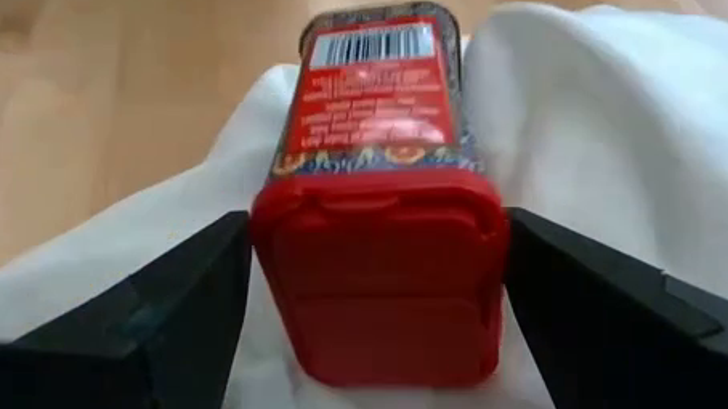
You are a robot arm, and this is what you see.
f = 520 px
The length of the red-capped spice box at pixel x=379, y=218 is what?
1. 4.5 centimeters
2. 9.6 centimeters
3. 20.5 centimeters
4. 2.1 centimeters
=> 2. 9.6 centimeters
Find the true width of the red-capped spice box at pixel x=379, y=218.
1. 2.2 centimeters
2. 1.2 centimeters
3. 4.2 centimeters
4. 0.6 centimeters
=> 3. 4.2 centimeters
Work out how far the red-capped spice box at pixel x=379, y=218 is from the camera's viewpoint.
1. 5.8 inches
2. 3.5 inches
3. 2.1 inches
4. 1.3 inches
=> 2. 3.5 inches
